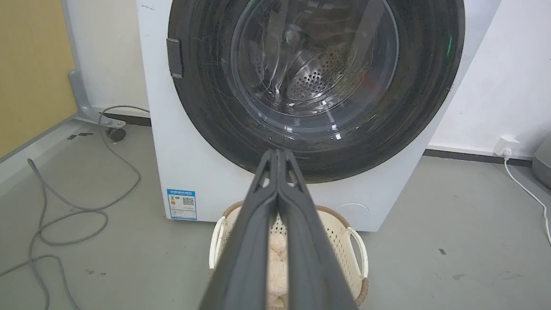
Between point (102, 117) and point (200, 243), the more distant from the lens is point (102, 117).
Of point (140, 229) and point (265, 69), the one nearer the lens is point (265, 69).
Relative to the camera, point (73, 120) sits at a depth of 96.7 cm.
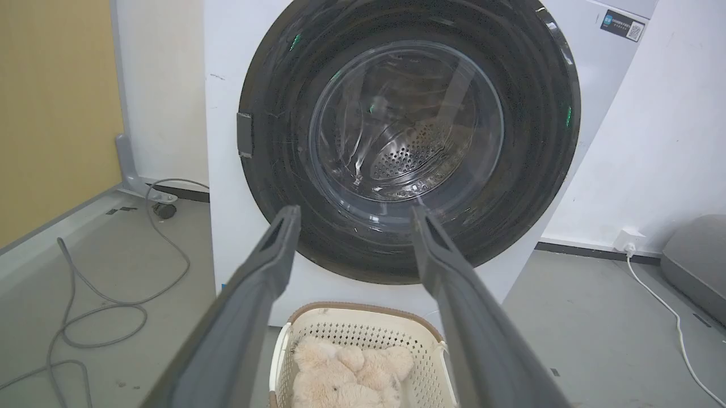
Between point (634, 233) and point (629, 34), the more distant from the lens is point (634, 233).
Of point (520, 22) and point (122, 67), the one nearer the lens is point (520, 22).
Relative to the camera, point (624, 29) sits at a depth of 36.5 cm.
